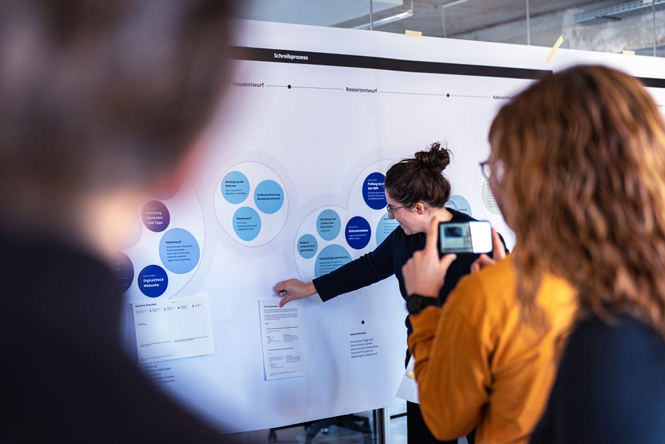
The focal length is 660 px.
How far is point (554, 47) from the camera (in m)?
3.723
